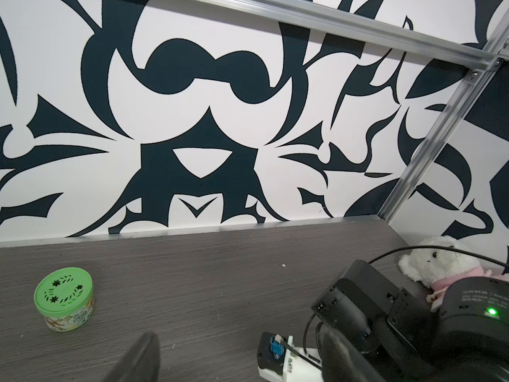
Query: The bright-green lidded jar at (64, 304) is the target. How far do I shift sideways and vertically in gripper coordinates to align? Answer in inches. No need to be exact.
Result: left: 9 in / down: 7 in
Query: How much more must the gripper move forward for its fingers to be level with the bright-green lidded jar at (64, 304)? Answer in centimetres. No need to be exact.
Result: 18 cm
